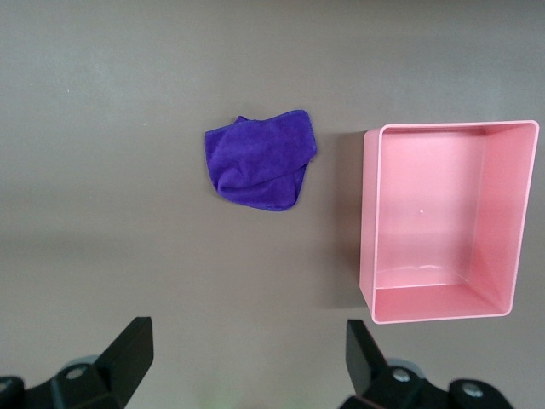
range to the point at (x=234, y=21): 51.9 centimetres
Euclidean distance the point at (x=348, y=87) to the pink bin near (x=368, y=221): 22.8 centimetres
